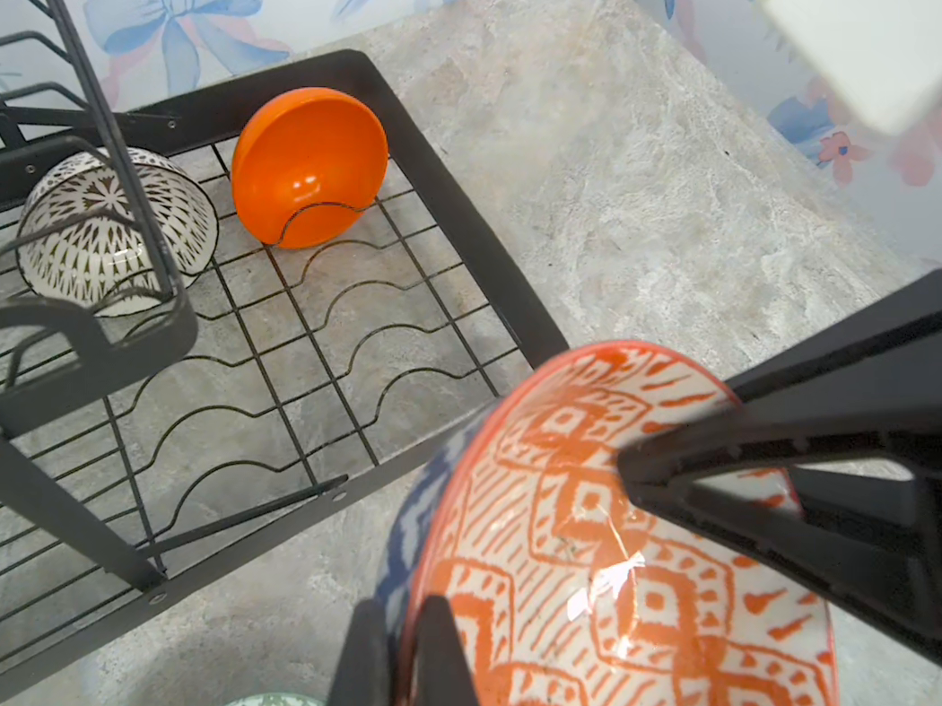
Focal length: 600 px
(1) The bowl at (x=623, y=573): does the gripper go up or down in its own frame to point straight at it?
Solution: Down.
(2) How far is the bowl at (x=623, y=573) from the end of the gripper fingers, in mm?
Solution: Approx. 80 millimetres.
